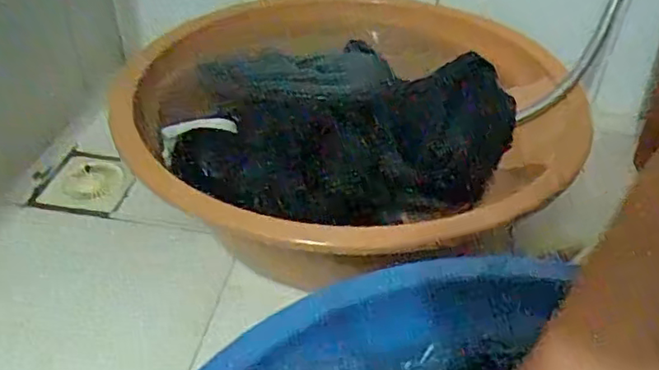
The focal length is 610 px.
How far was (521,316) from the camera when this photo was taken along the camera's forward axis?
1.384 feet

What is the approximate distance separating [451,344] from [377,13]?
59.7 centimetres

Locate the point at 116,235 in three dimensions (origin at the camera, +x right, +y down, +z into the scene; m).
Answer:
(-0.240, 0.057, 0.685)

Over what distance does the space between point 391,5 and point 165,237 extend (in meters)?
0.472

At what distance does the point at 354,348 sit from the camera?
40.8 centimetres

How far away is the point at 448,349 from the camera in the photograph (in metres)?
0.414

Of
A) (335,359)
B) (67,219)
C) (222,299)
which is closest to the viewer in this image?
(335,359)

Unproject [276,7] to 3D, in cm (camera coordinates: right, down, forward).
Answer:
(-7.3, -24.5, 83.9)

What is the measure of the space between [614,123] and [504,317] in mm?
587

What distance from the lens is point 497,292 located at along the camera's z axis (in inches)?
16.96

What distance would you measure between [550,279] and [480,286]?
2.05 inches

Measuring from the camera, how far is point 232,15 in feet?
2.729

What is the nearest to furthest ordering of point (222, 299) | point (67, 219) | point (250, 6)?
point (222, 299) → point (67, 219) → point (250, 6)

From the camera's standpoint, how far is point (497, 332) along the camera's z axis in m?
0.420

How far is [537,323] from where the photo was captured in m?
0.418

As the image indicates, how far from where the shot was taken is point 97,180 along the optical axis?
774mm

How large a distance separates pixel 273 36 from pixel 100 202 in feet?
1.112

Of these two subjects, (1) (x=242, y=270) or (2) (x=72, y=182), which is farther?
(2) (x=72, y=182)

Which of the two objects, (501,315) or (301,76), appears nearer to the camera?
(501,315)

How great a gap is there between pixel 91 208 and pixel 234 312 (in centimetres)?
24.2

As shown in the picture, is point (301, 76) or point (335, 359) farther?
point (301, 76)

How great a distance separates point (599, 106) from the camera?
0.906 meters

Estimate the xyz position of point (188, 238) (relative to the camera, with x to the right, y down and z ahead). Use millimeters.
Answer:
(-153, 57, 657)
